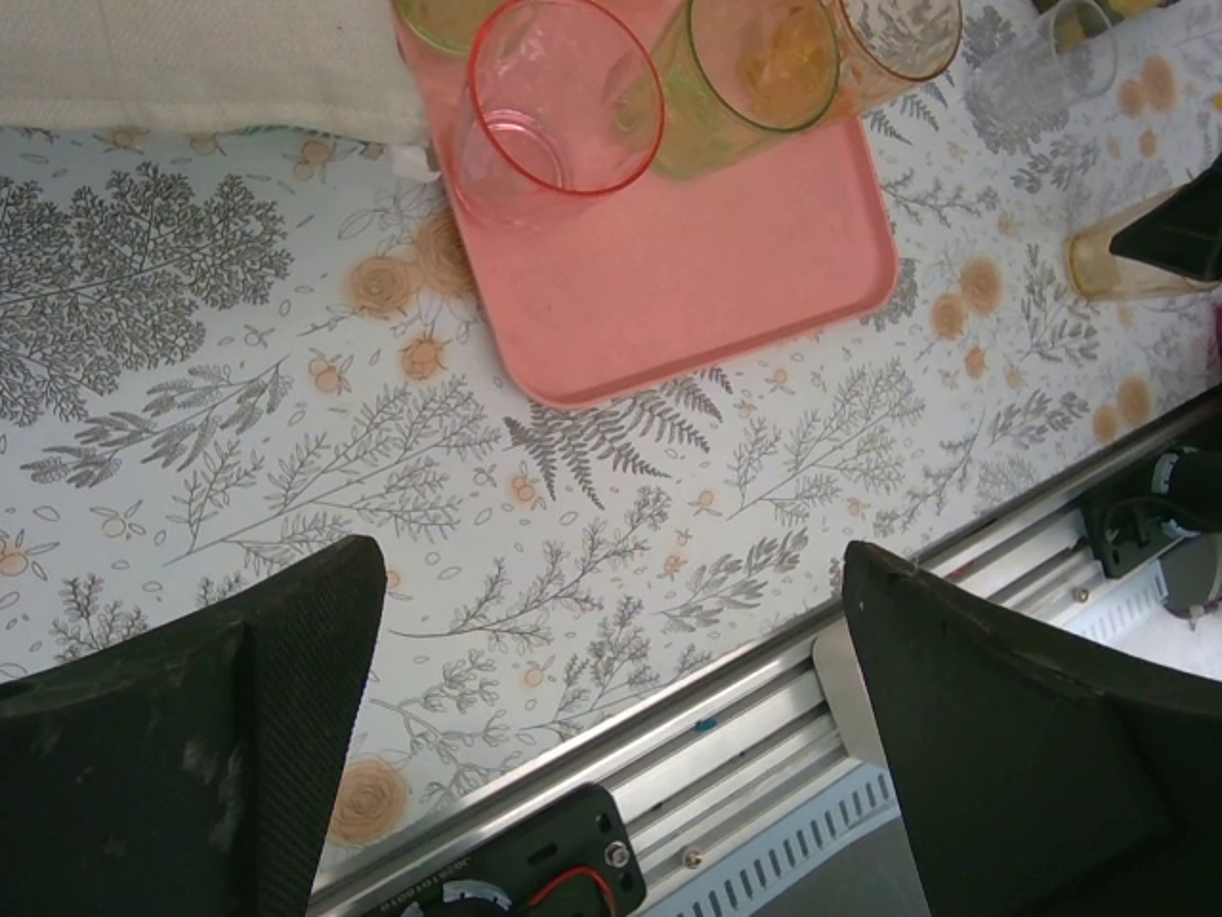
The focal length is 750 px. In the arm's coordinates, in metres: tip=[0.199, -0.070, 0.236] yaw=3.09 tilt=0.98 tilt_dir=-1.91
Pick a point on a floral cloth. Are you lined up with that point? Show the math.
Floral cloth: at (277, 383)
Going straight down, the gripper lands at: (429, 522)
Offset right in the image ≈ -0.070 m
Offset up in the image ≈ 0.063 m
Image right, in the arm's axes = (cos(yaw), sin(yaw)) = (cos(3.09), sin(3.09)) = (-0.999, 0.052)
Image up, in the arm's axes = (-sin(yaw), cos(yaw)) = (-0.052, -0.999)
Move = offset right * image right + offset up * image up = -0.070 * (-0.999, 0.052) + 0.063 * (-0.052, -0.999) = (0.067, -0.067) m
New position = tip + move = (0.199, -0.070) + (0.067, -0.067) = (0.266, -0.137) m
Length of the move = sqrt(0.067^2 + (-0.067)^2) = 0.095 m
Lined up (within 0.02 m)? 0.095 >= 0.02, so no
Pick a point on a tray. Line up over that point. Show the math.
Tray: at (676, 277)
Going straight down, the gripper lands at: (429, 522)
Offset right in the image ≈ 0.133 m
Offset up in the image ≈ 0.136 m
Image right, in the arm's axes = (cos(yaw), sin(yaw)) = (cos(3.09), sin(3.09)) = (-0.999, 0.052)
Image up, in the arm's axes = (-sin(yaw), cos(yaw)) = (-0.052, -0.999)
Move = offset right * image right + offset up * image up = 0.133 * (-0.999, 0.052) + 0.136 * (-0.052, -0.999) = (-0.140, -0.129) m
New position = tip + move = (0.199, -0.070) + (-0.140, -0.129) = (0.059, -0.199) m
Length of the move = sqrt((-0.140)^2 + (-0.129)^2) = 0.190 m
Lined up before the move (within 0.02 m)? 0.190 >= 0.02, so no
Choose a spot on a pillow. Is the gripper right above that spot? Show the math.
Pillow: at (159, 65)
Going straight down, the gripper lands at: (429, 522)
Offset right in the image ≈ -0.106 m
Offset up in the image ≈ 0.154 m
Image right, in the arm's axes = (cos(yaw), sin(yaw)) = (cos(3.09), sin(3.09)) = (-0.999, 0.052)
Image up, in the arm's axes = (-sin(yaw), cos(yaw)) = (-0.052, -0.999)
Move = offset right * image right + offset up * image up = -0.106 * (-0.999, 0.052) + 0.154 * (-0.052, -0.999) = (0.098, -0.159) m
New position = tip + move = (0.199, -0.070) + (0.098, -0.159) = (0.297, -0.229) m
Length of the move = sqrt(0.098^2 + (-0.159)^2) = 0.187 m
Lined up (within 0.02 m)? 0.187 >= 0.02, so no
